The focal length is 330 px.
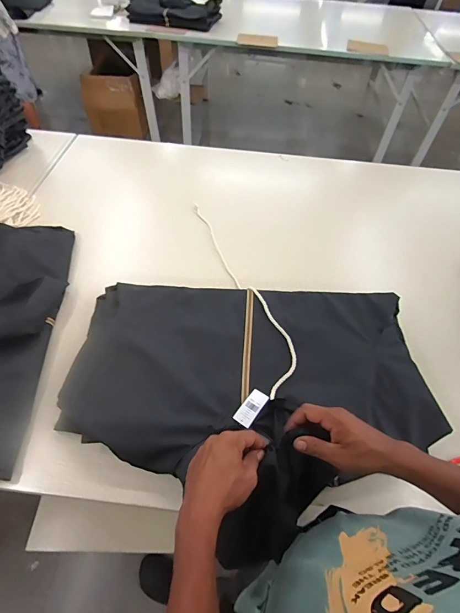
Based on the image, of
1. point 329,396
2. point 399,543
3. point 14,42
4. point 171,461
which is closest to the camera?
point 399,543

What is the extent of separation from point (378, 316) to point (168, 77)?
2.323m

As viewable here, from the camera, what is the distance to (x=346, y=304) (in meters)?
0.752

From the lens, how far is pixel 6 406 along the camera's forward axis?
634 millimetres

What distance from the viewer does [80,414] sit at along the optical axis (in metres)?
0.575

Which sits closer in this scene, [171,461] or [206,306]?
[171,461]

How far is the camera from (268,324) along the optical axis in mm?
723

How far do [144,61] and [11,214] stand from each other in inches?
72.24

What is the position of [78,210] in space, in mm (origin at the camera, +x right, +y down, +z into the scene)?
(-469, -296, 1036)

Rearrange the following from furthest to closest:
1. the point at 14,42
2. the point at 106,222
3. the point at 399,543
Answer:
the point at 14,42 → the point at 106,222 → the point at 399,543

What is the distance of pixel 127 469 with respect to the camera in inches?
23.84

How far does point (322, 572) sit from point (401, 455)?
179 millimetres

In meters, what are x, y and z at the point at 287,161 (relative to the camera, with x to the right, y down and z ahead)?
(0.217, -0.547, 1.260)

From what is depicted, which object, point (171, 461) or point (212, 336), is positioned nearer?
point (171, 461)

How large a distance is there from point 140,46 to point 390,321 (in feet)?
7.883

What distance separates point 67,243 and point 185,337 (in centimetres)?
46.8

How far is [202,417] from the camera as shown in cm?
59.7

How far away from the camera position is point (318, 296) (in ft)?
2.503

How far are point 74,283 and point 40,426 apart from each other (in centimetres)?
35.8

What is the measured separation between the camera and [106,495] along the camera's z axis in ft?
1.922

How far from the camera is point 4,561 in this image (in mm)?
1071

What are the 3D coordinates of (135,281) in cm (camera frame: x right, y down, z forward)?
(-24.5, -6.4, 86.8)

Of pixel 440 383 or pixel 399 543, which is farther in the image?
pixel 440 383
